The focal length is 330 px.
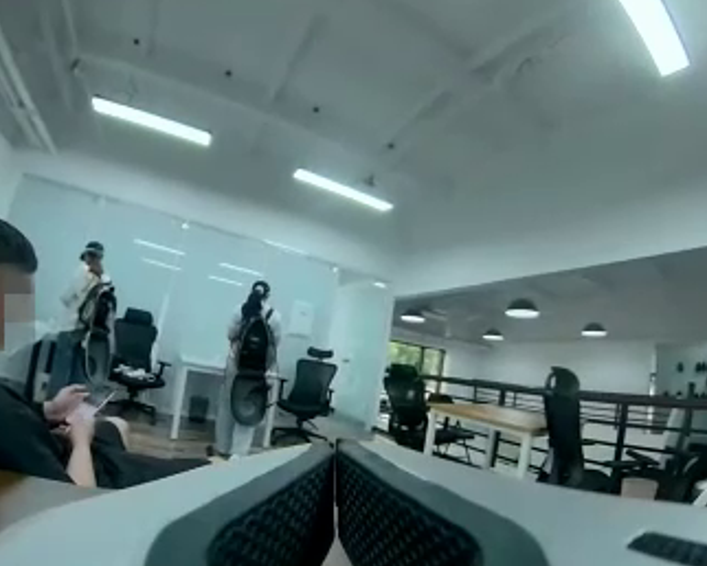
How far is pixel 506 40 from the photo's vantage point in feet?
7.763

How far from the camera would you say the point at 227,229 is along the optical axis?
4063 mm

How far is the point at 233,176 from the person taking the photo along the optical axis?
4194mm

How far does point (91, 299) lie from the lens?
220.2 centimetres

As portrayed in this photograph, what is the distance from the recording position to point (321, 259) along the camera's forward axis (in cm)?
467.8

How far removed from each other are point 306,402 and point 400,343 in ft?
12.836

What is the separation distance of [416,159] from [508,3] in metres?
2.400

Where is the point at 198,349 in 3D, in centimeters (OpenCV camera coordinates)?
(-187.1, 82.8, 372.7)

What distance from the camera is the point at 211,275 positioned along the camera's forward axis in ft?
12.819

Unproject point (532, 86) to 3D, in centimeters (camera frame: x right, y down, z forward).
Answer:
(181.3, -193.5, 284.6)

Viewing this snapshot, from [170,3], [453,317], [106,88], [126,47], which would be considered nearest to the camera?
[170,3]

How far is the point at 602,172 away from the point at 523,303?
2.547 meters

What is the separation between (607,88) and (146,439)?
211.21 inches

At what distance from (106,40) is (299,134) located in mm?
2489

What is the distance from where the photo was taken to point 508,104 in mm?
3151

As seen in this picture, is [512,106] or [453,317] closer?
[512,106]

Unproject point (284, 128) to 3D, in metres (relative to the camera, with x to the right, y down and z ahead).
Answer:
(-0.790, -1.829, 3.620)

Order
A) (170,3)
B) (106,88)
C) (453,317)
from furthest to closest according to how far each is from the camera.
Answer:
(453,317)
(106,88)
(170,3)

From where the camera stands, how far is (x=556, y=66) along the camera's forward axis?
2539 mm

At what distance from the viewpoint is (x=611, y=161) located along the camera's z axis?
2.768 m

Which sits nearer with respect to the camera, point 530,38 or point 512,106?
point 530,38

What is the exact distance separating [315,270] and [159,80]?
10.086 ft

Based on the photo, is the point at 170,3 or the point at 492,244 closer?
the point at 170,3
